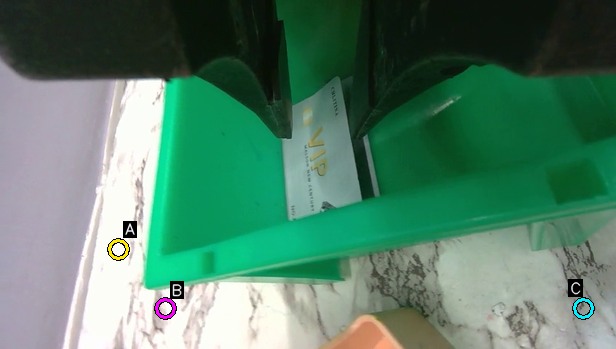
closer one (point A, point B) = point B
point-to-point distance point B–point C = 9 inches
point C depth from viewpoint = 4 inches
